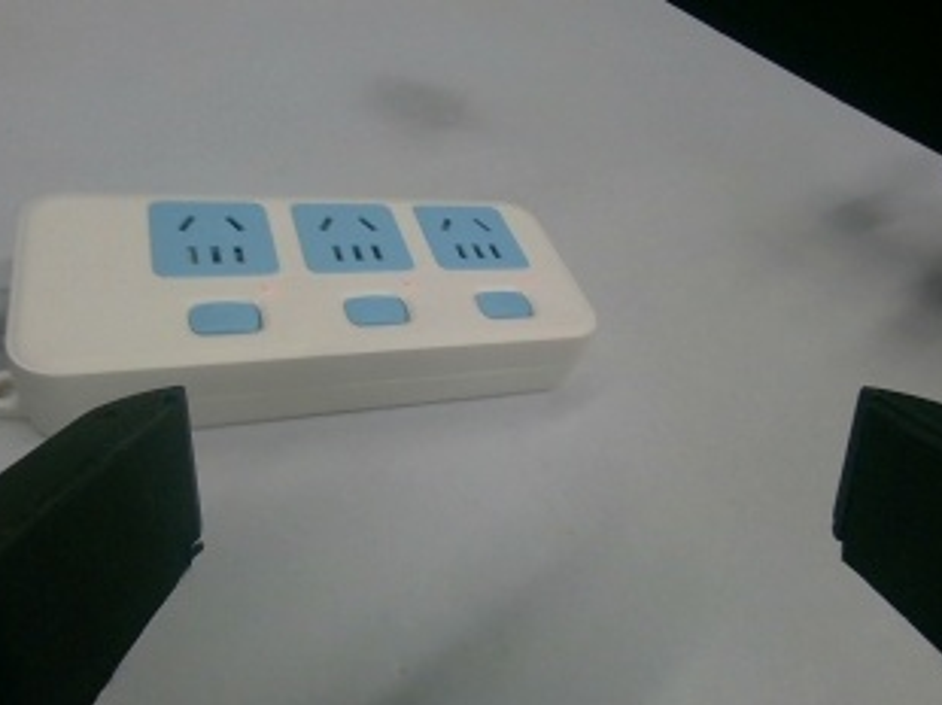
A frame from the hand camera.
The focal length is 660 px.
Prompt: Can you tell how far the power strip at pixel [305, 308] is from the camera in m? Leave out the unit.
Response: 0.186

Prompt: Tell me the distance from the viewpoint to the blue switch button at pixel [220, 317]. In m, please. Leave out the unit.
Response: 0.175

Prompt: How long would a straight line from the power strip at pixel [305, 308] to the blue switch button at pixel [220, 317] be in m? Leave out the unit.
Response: 0.023

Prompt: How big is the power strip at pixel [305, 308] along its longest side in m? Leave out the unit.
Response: 0.166

